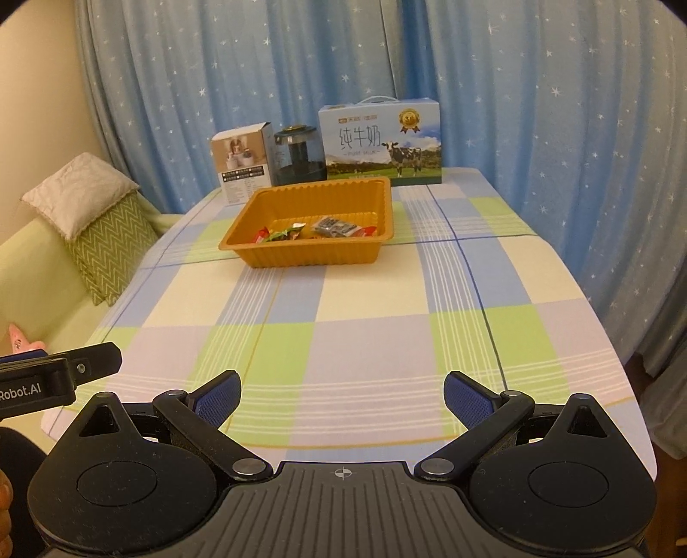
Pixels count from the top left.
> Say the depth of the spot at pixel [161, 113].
Approx. 1.082 meters
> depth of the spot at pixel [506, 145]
Approx. 0.761 meters
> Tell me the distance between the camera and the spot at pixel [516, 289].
Approx. 0.413 meters
